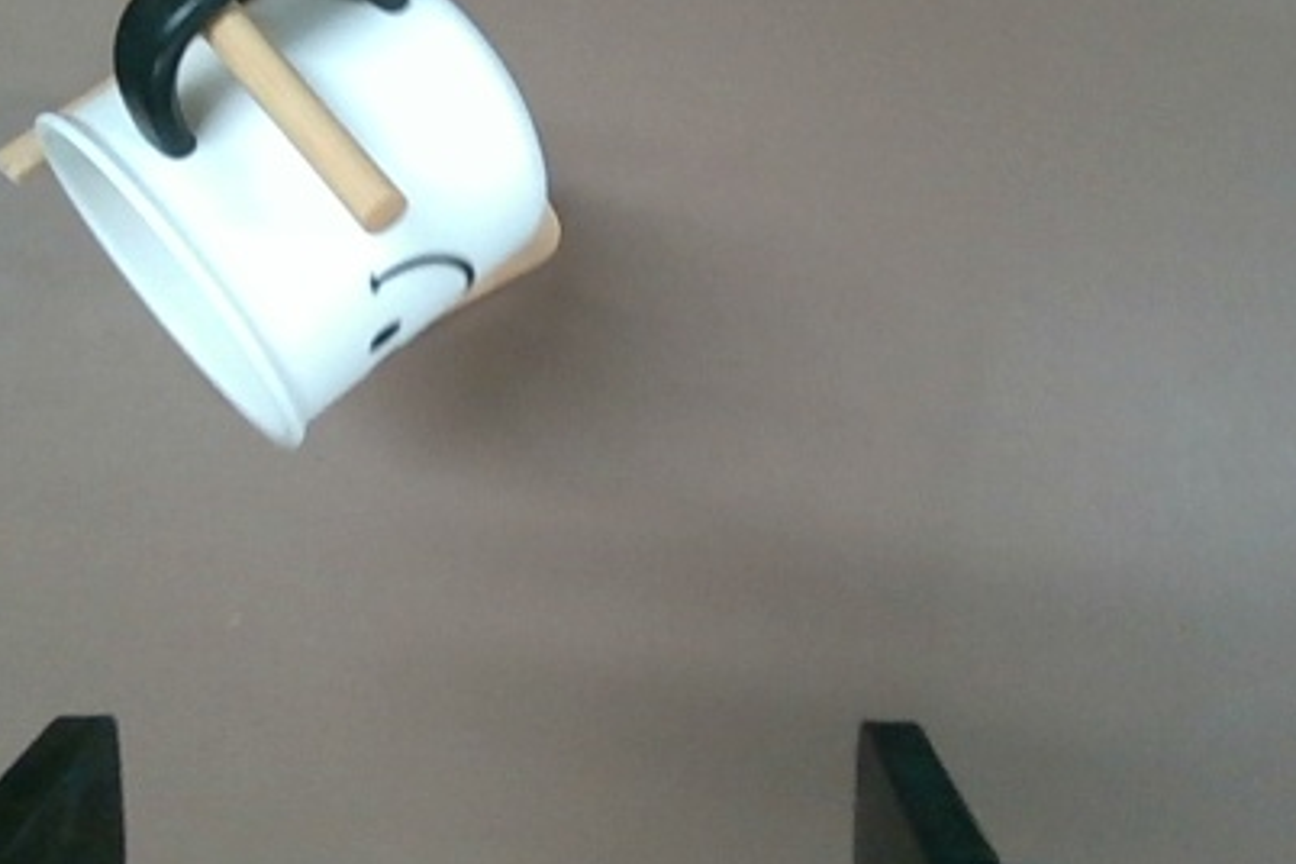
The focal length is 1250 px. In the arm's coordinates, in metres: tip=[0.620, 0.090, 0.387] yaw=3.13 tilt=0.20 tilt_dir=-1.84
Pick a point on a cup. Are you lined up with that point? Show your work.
Cup: at (288, 301)
Where the gripper would land: (505, 548)
Gap right in the image: about -0.044 m
Gap up in the image: about 0.076 m
Image right, in the arm's axes = (cos(yaw), sin(yaw)) = (cos(3.13), sin(3.13)) = (-1.000, 0.012)
Image up, in the arm's axes = (-sin(yaw), cos(yaw)) = (-0.012, -1.000)
Move = gap right * image right + gap up * image up = -0.044 * (-1.000, 0.012) + 0.076 * (-0.012, -1.000) = (0.043, -0.077) m
Goal = tip + move = (0.620, 0.090) + (0.043, -0.077) = (0.663, 0.013) m
Length of the move = sqrt(0.043^2 + (-0.077)^2) = 0.088 m
Lined up (within 0.02 m)? 0.088 >= 0.02, so no
